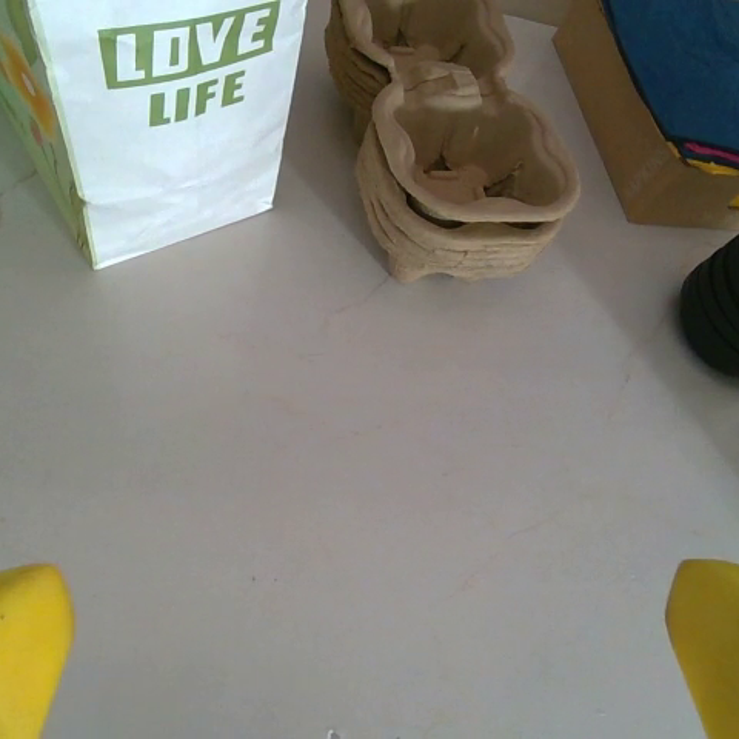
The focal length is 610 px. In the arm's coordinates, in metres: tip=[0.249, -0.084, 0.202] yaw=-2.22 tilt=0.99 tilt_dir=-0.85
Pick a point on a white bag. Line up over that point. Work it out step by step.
White bag: pixel (147, 107)
Spot straight below the gripper: (244, 665)
Error right in the picture ≈ -0.067 m
Error up in the picture ≈ 0.197 m
Picture right, in the arm's axes = (cos(yaw), sin(yaw)) = (cos(-2.22), sin(-2.22)) = (-0.605, -0.797)
Picture up, in the arm's axes = (-sin(yaw), cos(yaw)) = (0.797, -0.605)
Move = error right × picture right + error up × picture up = -0.067 × (-0.605, -0.797) + 0.197 × (0.797, -0.605) = (0.198, -0.066) m
Target = tip + move = (0.249, -0.084) + (0.198, -0.066) = (0.447, -0.150) m
Length of the move = √(0.198² + (-0.066)²) = 0.209 m
Lined up already (within 0.02 m)? 0.209 ≥ 0.02, so no
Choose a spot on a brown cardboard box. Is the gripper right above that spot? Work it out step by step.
Brown cardboard box: pixel (662, 191)
Spot straight below the gripper: (244, 665)
Error right in the picture ≈ 0.257 m
Error up in the picture ≈ 0.292 m
Picture right, in the arm's axes = (cos(yaw), sin(yaw)) = (cos(-2.22), sin(-2.22)) = (-0.605, -0.797)
Picture up, in the arm's axes = (-sin(yaw), cos(yaw)) = (0.797, -0.605)
Move = error right × picture right + error up × picture up = 0.257 × (-0.605, -0.797) + 0.292 × (0.797, -0.605) = (0.077, -0.381) m
Target = tip + move = (0.249, -0.084) + (0.077, -0.381) = (0.326, -0.465) m
Length of the move = √(0.077² + (-0.381)²) = 0.389 m
Lined up (within 0.02 m)? 0.389 ≥ 0.02, so no
